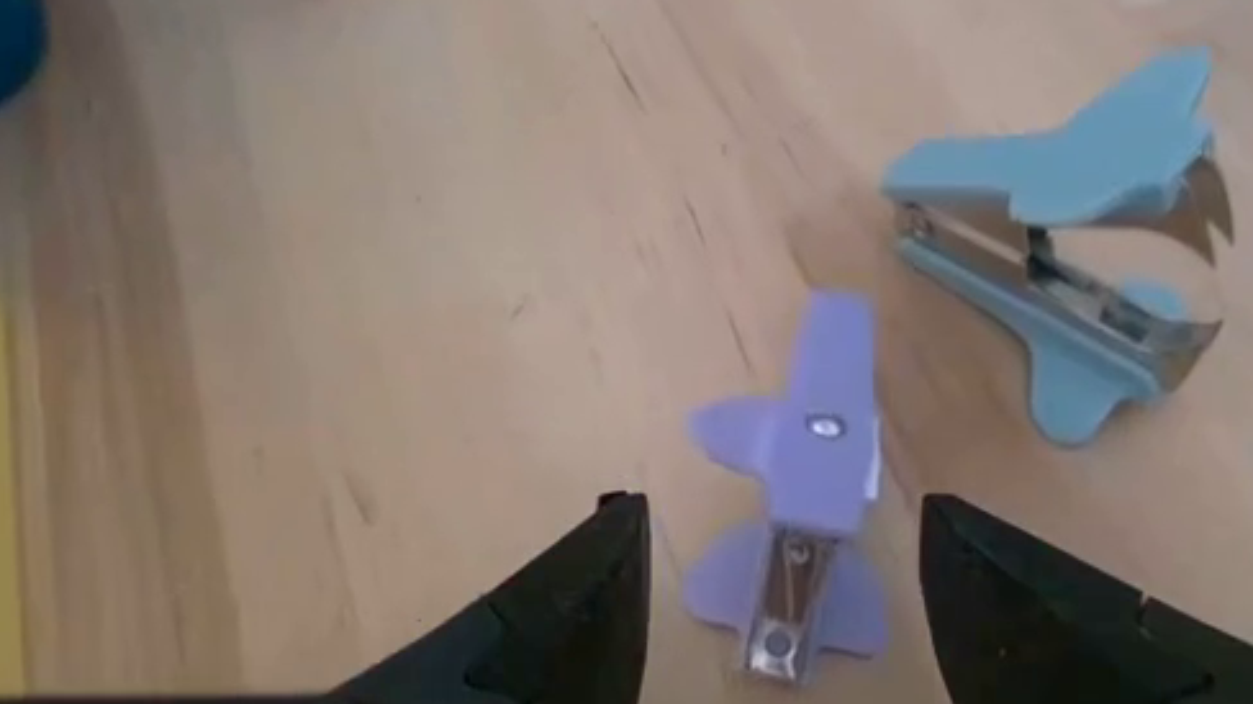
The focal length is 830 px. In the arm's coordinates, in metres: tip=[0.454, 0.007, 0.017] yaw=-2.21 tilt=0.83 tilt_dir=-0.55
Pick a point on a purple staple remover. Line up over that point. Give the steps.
Purple staple remover: pixel (792, 481)
Spot straight below the gripper: (792, 538)
Error right in the image: about 0.000 m
Error up in the image: about 0.001 m
Image right, in the arm's axes = (cos(yaw), sin(yaw)) = (cos(-2.21), sin(-2.21)) = (-0.597, -0.803)
Image up, in the arm's axes = (-sin(yaw), cos(yaw)) = (0.803, -0.597)
Move = error right * image right + error up * image up = 0.000 * (-0.597, -0.803) + 0.001 * (0.803, -0.597) = (0.001, -0.001) m
Goal = tip + move = (0.454, 0.007) + (0.001, -0.001) = (0.455, 0.006) m
Distance to move = sqrt(0.001^2 + (-0.001)^2) = 0.001 m
Lined up before moving (within 0.02 m)? 0.001 < 0.02, so yes
